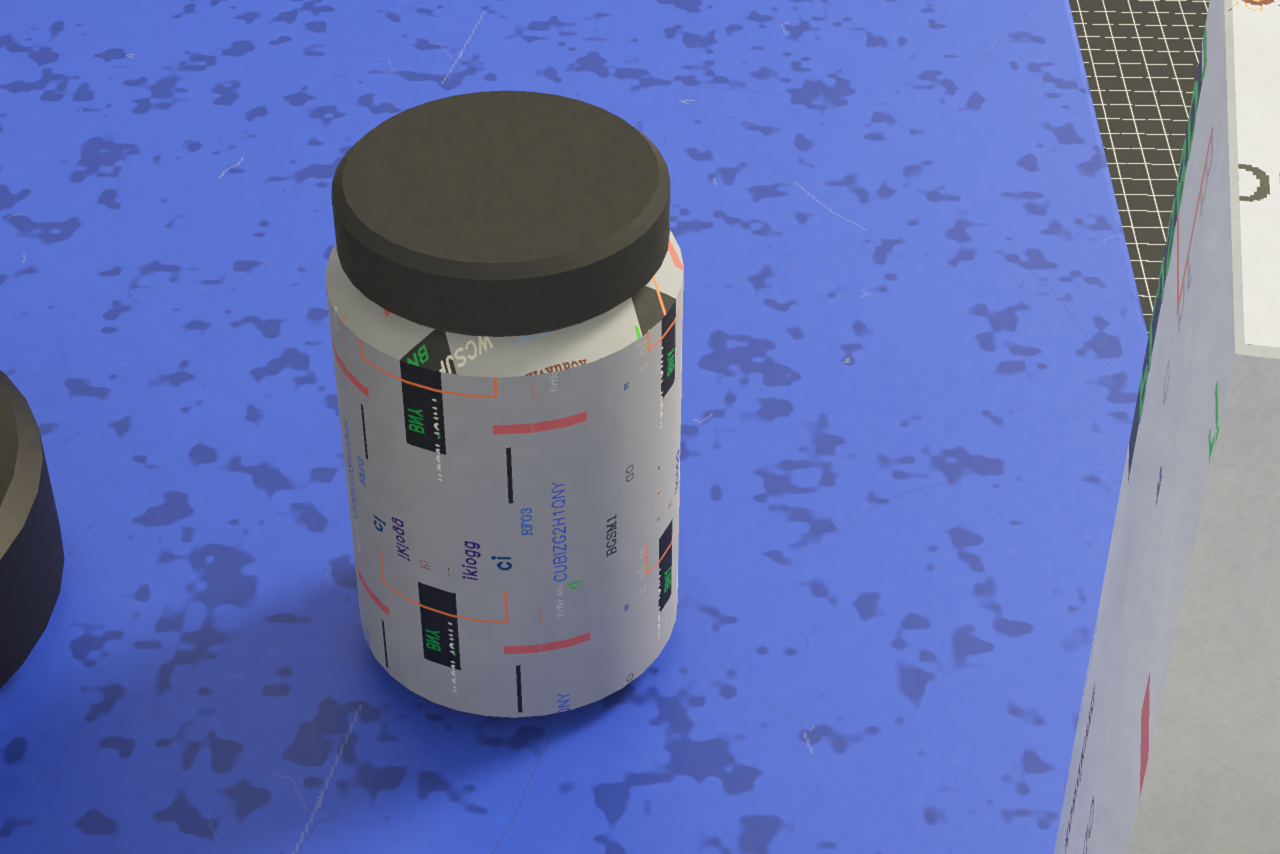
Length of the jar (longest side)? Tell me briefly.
My estimate is 12 centimetres.

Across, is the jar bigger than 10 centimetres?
No.

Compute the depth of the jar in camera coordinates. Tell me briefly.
Roughly 38 centimetres from the viewpoint.

